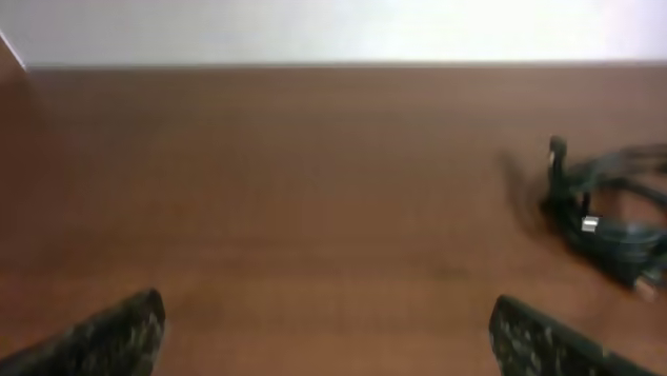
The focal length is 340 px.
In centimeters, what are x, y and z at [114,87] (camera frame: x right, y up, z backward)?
(-35.4, 16.1, -54.8)

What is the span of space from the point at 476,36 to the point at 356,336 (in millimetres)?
520

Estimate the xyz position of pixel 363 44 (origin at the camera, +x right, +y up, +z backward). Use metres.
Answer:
(0.050, 0.241, -0.574)

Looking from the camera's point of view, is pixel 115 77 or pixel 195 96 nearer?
pixel 195 96

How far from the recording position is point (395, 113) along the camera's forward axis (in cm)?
47.9

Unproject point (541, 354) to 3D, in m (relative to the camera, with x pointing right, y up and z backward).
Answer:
(0.046, -0.037, -0.075)

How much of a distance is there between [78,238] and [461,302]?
1.169 ft

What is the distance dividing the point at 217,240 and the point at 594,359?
0.305 meters

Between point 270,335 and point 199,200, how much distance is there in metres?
0.171

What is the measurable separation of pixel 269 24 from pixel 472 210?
1.416 feet

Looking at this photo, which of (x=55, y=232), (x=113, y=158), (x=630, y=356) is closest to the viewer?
(x=630, y=356)

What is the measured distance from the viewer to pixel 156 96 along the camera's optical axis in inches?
20.70

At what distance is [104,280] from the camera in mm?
293

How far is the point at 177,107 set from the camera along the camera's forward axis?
0.499m

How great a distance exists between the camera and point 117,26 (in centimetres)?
56.1

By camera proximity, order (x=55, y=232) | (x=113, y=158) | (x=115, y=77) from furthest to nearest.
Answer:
(x=115, y=77) → (x=113, y=158) → (x=55, y=232)

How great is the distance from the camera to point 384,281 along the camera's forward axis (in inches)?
11.37

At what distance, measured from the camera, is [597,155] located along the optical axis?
40.3cm

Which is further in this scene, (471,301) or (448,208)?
(448,208)

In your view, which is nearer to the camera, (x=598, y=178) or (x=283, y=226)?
(x=283, y=226)

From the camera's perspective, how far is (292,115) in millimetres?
479

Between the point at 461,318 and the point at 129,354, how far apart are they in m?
0.244

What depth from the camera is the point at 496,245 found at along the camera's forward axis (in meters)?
0.313
